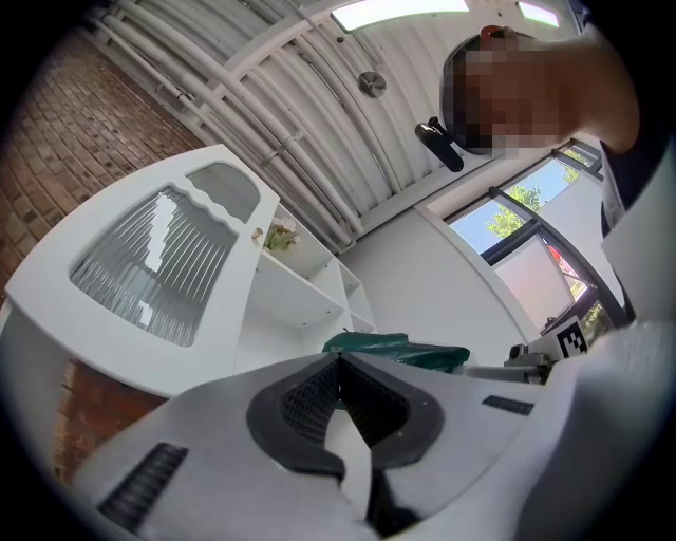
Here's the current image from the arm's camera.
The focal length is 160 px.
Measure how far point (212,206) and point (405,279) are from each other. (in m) approx 1.34 meters
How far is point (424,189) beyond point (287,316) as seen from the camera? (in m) Depth difference is 0.96 meters.
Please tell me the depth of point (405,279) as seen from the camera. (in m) About 1.30 meters.
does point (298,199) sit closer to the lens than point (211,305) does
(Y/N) N
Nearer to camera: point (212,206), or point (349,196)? That's point (212,206).
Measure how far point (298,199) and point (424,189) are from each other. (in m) Just about 1.35 meters.
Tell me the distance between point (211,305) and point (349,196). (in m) It's about 1.79 meters.
